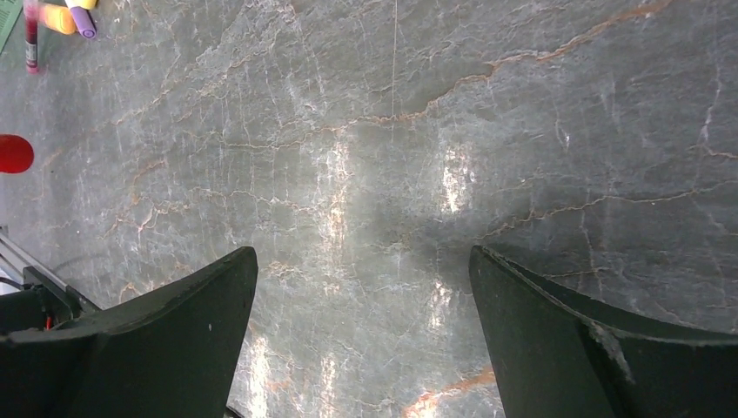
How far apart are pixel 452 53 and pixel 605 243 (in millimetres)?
91

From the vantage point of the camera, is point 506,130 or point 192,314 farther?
point 506,130

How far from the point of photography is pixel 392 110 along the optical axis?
0.559 ft

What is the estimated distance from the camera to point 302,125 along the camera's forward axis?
20.4cm

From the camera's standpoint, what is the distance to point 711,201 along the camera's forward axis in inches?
4.34

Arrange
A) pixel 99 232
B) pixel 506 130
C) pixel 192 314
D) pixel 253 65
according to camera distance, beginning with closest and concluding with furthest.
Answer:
1. pixel 192 314
2. pixel 506 130
3. pixel 253 65
4. pixel 99 232

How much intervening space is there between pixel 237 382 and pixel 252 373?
0.023 metres

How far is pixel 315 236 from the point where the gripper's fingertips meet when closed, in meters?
0.063

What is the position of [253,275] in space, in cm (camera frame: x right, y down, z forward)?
(-4.3, 2.5, 14.4)

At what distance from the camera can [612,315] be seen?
79mm

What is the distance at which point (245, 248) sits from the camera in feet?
0.454

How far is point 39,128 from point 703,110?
633 mm

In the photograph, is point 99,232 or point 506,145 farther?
point 99,232

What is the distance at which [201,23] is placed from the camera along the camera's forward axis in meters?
0.248

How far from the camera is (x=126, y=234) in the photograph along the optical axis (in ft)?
1.146

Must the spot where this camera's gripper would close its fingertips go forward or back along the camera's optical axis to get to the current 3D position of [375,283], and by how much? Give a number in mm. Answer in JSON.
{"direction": "forward", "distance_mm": 36}

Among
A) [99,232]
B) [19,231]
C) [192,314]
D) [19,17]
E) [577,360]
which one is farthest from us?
[19,231]

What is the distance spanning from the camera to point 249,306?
0.459 feet

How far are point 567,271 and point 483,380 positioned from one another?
0.060 meters

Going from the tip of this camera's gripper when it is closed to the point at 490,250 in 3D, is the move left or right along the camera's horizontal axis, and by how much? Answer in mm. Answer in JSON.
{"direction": "right", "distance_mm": 46}

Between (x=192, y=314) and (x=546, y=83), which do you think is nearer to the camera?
(x=192, y=314)

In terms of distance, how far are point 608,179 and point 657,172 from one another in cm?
1.3

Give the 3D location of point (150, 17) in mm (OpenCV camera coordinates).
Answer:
(-165, -147, 285)

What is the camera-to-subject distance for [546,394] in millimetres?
87

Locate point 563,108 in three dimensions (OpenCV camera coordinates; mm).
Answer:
(68, -35, 130)

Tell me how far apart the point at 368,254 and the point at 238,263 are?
7.4 centimetres

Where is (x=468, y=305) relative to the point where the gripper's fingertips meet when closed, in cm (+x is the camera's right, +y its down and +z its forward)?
(4.4, 2.3, 0.8)
